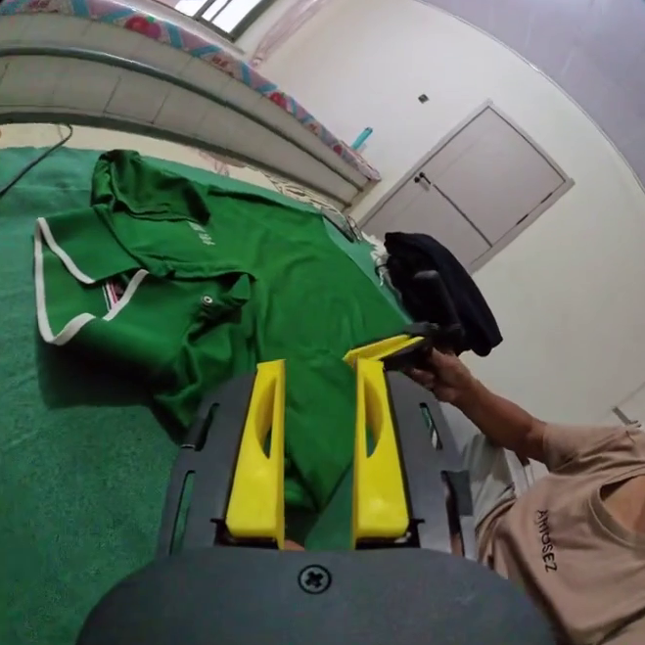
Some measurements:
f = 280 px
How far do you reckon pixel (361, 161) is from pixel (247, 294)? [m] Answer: 2.895 meters.
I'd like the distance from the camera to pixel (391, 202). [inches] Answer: 121.9 inches.
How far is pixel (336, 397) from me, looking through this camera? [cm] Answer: 41.5 centimeters.
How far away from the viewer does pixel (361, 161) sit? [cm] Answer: 268.4 centimeters.
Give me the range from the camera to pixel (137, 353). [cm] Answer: 22.6 centimeters.
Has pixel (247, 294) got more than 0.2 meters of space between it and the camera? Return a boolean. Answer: True
